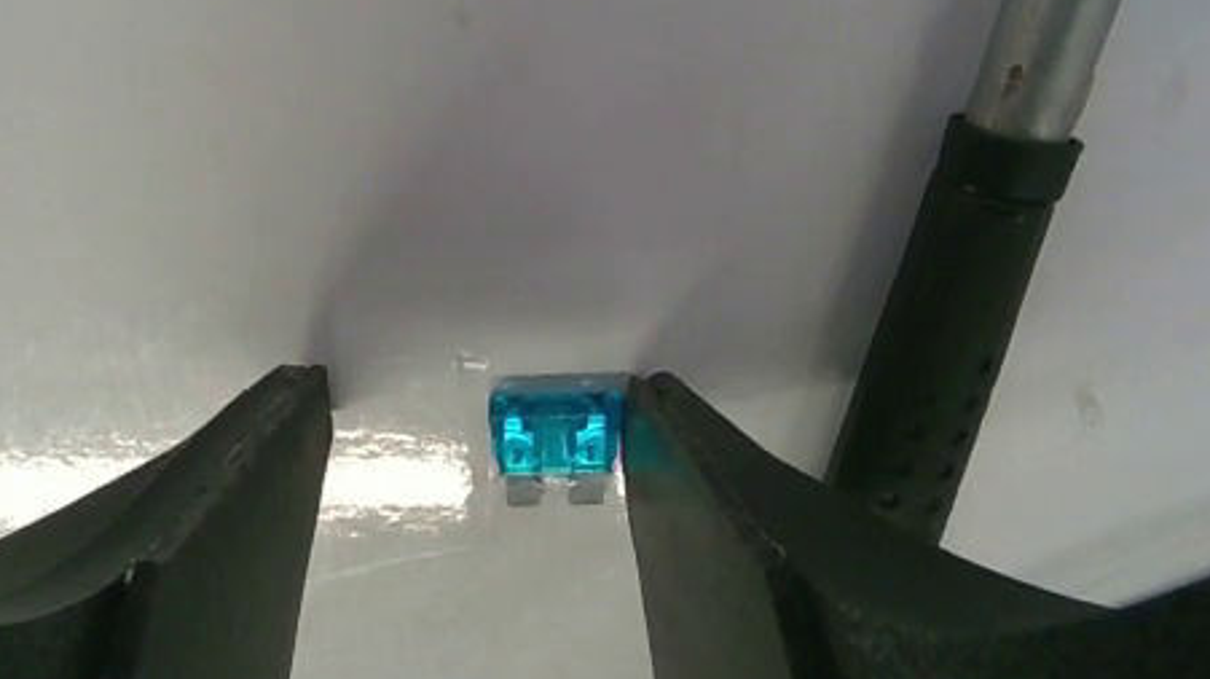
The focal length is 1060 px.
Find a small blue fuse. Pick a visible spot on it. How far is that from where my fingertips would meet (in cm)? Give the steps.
Where the fingertips would meet: pixel (453, 392), depth ≈ 14.9 cm
Small blue fuse: pixel (554, 420), depth ≈ 15.0 cm
Forward = object depth - fingertip depth = 15.0 - 14.9 = 0.1 cm
Right of the fingertips ≈ 1.4 cm
Down from the fingertips ≈ 0.4 cm
Straight-line distance = sqrt(forward^2 + right^2 + down^2) = sqrt(0.1^2 + 1.4^2 + 0.4^2) = 1.5 cm
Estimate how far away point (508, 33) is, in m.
0.132
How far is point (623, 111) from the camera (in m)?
0.136
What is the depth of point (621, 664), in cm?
17.2
